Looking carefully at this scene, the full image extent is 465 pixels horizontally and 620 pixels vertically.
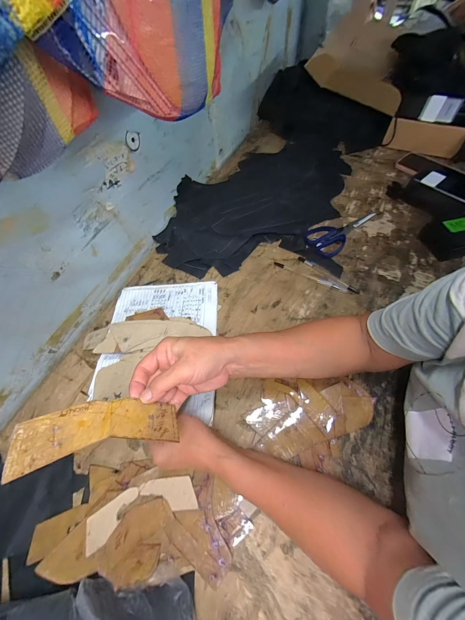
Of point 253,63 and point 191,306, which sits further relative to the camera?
point 253,63

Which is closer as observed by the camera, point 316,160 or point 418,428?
point 418,428

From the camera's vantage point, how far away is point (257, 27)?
0.627 m

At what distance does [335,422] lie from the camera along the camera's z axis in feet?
1.151

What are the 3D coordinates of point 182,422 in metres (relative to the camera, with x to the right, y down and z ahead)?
(-0.063, 0.141, 0.306)

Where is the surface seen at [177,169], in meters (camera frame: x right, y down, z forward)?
(-0.127, -0.327, 0.569)

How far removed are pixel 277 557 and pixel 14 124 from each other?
1.700 ft

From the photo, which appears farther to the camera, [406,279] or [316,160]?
[316,160]

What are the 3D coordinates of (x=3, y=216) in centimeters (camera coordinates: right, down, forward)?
(-29.2, -11.9, 31.1)

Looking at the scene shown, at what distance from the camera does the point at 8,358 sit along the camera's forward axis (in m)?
0.378

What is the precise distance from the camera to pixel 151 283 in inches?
20.14

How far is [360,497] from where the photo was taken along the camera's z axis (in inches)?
11.25

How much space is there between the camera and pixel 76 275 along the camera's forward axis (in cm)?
43.0

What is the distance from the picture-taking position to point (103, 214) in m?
0.434

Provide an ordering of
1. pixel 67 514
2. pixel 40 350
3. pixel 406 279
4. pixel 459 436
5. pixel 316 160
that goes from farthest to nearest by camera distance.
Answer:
pixel 316 160 → pixel 406 279 → pixel 40 350 → pixel 67 514 → pixel 459 436

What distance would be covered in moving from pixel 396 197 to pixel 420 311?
444 mm

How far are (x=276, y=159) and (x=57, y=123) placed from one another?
0.559m

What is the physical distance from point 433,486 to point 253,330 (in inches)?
11.44

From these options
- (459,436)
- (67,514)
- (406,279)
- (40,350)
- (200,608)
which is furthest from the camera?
(406,279)

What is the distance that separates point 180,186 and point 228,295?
312mm

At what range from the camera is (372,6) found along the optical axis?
0.869 m

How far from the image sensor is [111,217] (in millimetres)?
449

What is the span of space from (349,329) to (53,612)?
0.447m
